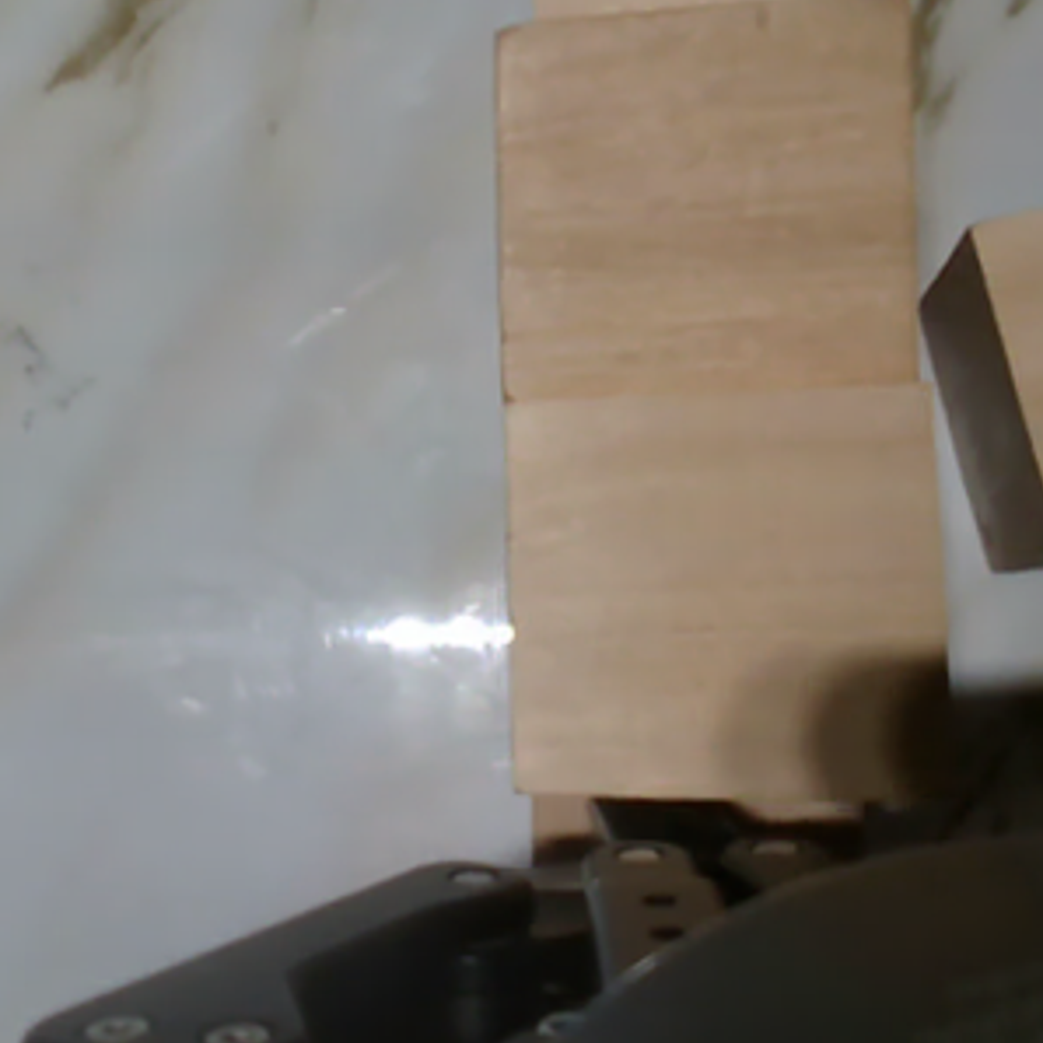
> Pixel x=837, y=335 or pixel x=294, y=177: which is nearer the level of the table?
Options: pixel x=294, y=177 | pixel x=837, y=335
pixel x=294, y=177
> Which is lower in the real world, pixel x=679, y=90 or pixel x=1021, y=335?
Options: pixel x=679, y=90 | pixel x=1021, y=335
pixel x=1021, y=335
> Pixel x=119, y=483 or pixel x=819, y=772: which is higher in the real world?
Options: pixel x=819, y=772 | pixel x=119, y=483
pixel x=819, y=772
